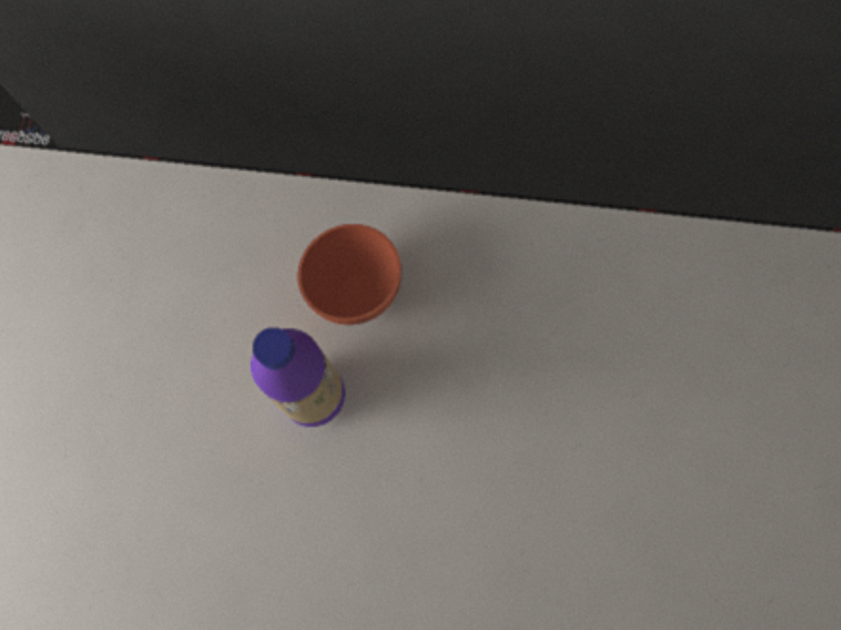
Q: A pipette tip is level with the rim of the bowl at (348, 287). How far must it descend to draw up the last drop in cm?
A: 4.7 cm.
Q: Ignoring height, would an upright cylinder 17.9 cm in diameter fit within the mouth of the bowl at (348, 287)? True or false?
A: False.
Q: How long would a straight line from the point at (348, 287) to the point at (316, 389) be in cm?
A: 14.3 cm.
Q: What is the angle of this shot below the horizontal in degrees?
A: 69°.
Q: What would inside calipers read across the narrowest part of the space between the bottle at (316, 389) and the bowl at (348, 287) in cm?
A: 2.9 cm.
